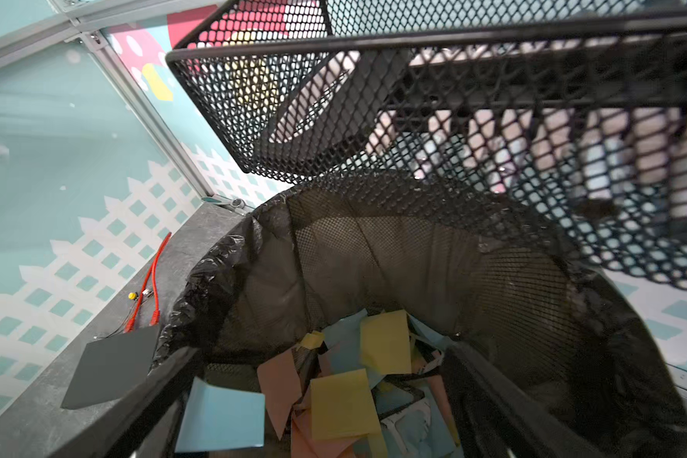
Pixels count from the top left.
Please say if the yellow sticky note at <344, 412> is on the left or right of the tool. right
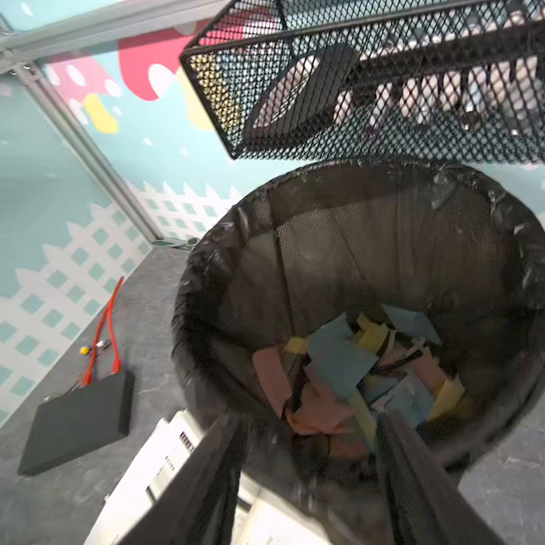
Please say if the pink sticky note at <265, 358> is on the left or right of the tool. left
